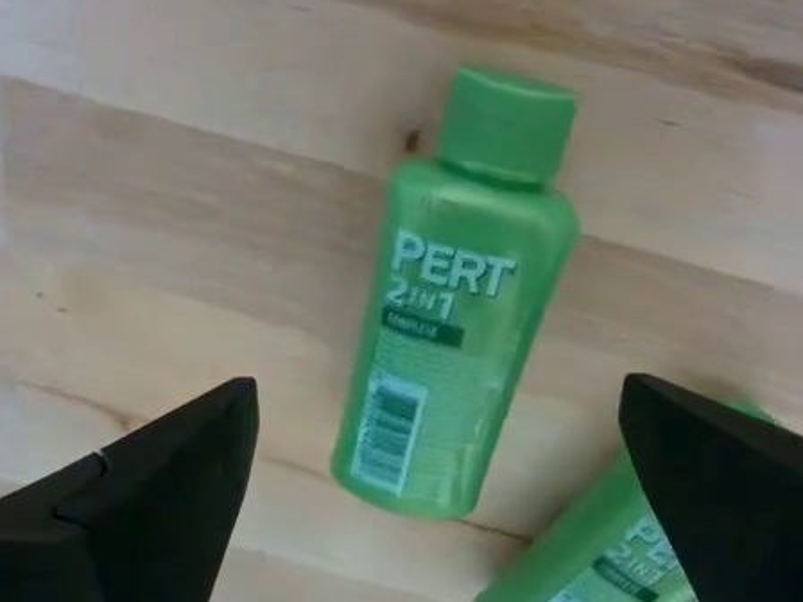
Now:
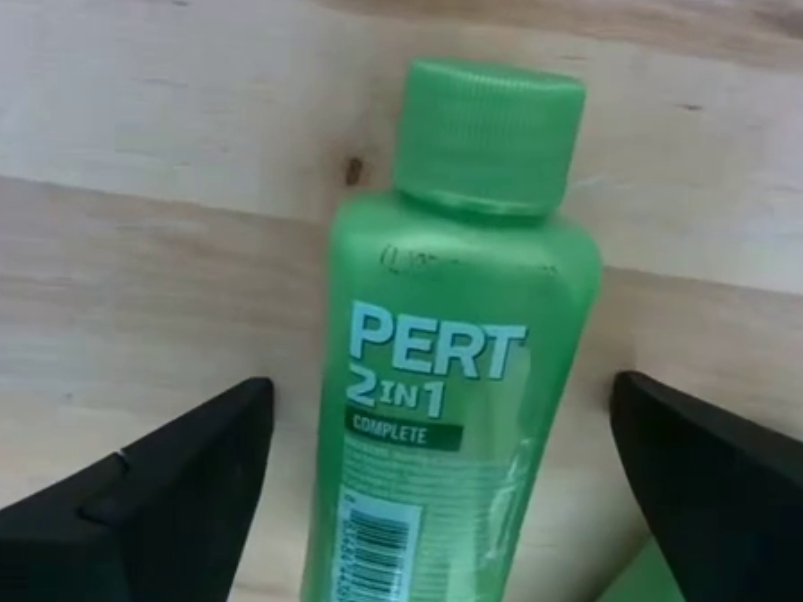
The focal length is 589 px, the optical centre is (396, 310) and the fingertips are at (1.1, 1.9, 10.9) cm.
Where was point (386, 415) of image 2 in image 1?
[411, 313]
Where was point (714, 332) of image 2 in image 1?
[672, 300]
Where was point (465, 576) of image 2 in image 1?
[453, 448]
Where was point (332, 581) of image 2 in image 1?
[357, 444]
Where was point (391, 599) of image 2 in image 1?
[399, 460]
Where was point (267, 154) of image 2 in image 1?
[350, 123]
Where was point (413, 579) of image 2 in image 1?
[415, 446]
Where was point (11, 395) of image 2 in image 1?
[143, 282]
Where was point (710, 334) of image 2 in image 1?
[668, 301]
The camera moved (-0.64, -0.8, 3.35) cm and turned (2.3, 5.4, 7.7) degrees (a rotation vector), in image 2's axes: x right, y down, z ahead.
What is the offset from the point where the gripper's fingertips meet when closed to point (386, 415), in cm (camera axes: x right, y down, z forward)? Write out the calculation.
In image 1: (411, 313)
Lens distortion: small
Corrected for the turn = (411, 313) rotated by (-2.3, -5.4, -7.7) degrees = (357, 338)
Disparity in y = 338 - 415 = -77 px
Pixels from centre = 338 - 310 = 28 px
Depth = (focal length · move down - pixels from centre · move ahead) / disparity = (589 · (-0.8) - 28 · 3.35) / (-77) = (-471.2 - 93.8) / (-77) = -565 / (-77) = 7.3 cm
Right of the camera = (x - centre x) · depth / focal length = (386 - 396) · 7.3 / 589 = -0.1 cm
Down from the camera = (y - centre y) · depth / focal length = (415 - 310) · 7.3 / 589 = 1.3 cm
Offset = (right, down, depth) - fingertips = (-0.1, 1.3, 7.3) - (1.1, 1.9, 10.9) = (-1.2, -0.6, -3.6) cm
Is that point where the fingertips would close? maybe
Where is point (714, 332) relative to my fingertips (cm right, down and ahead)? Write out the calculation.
In image 1: (672, 300)
Lens distortion: small
Corrected for the turn = (672, 300) rotated by (-2.3, -5.4, -7.7) degrees = (605, 292)
Disparity in x = 605 - 714 = -109 px
Pixels from centre = 605 - 396 = 209 px
Depth = (focal length · move right - pixels from centre · move ahead) / disparity = (589 · (-0.64) - 209 · 3.35) / (-109) = (-376.96 - 700.15) / (-109) = -1077.11 / (-109) = 9.9 cm
Right of the camera = (x - centre x) · depth / focal length = (714 - 396) · 9.9 / 589 = 5.3 cm
Down from the camera = (y - centre y) · depth / focal length = (332 - 310) · 9.9 / 589 = 0.4 cm
Offset = (right, down, depth) - fingertips = (5.3, 0.4, 9.9) - (1.1, 1.9, 10.9) = (4.2, -1.5, -1.0) cm
Is that point where the fingertips would close? maybe
